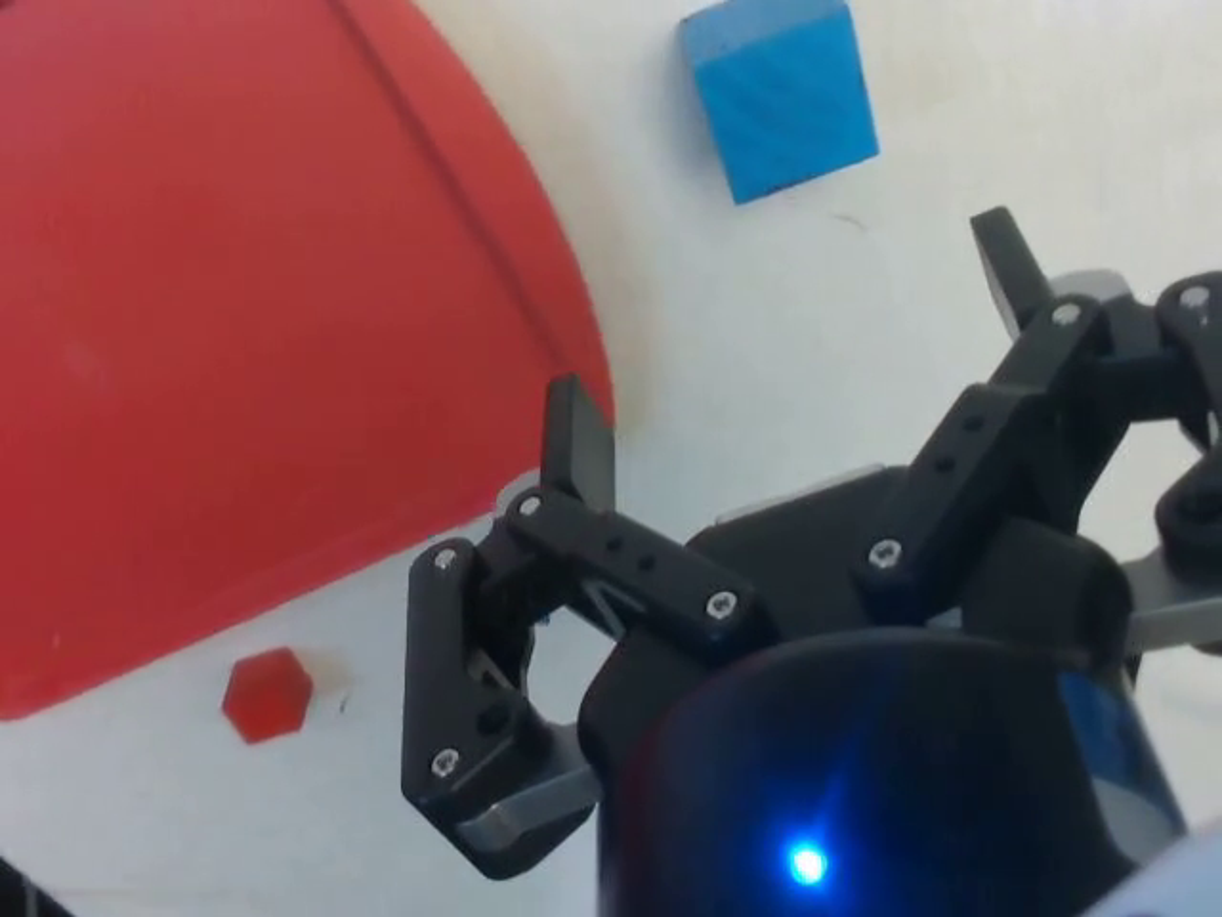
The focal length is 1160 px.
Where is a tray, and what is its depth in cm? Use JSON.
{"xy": [230, 325], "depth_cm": 45.5}
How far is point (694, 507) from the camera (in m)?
0.524
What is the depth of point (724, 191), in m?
0.433
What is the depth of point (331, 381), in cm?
47.2
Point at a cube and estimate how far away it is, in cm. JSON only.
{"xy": [781, 90], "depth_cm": 36.1}
